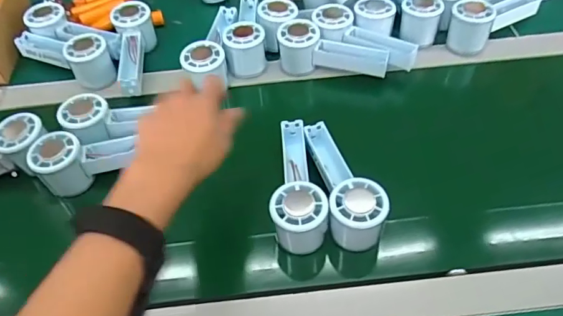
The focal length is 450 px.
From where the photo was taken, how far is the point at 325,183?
51.7cm

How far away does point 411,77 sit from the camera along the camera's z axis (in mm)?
723

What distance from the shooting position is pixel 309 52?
0.614 metres

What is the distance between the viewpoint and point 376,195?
1.466ft

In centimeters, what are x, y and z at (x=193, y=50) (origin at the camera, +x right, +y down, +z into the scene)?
(-11.6, -14.2, 59.4)

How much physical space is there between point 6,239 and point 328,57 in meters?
0.539

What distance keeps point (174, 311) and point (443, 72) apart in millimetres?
527

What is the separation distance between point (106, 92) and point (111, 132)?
134 millimetres

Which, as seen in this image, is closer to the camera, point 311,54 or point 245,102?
point 311,54

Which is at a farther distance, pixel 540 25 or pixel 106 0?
pixel 540 25

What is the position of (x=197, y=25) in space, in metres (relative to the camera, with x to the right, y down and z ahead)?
(-0.138, -0.216, 0.738)

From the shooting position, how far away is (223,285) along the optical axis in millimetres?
602

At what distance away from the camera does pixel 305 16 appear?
655 mm

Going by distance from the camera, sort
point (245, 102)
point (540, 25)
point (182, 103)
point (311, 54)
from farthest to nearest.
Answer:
point (540, 25)
point (245, 102)
point (311, 54)
point (182, 103)

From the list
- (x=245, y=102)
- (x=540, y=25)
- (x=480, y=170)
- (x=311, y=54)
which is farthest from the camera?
(x=480, y=170)

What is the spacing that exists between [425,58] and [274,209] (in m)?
0.378

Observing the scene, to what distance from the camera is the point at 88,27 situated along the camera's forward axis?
2.254 feet

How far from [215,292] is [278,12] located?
0.394 metres

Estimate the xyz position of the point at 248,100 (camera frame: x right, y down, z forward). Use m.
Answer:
(-0.050, -0.087, 0.684)

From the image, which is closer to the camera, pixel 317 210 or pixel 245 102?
pixel 317 210

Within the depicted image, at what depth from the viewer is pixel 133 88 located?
0.611m

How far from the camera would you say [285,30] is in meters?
0.609
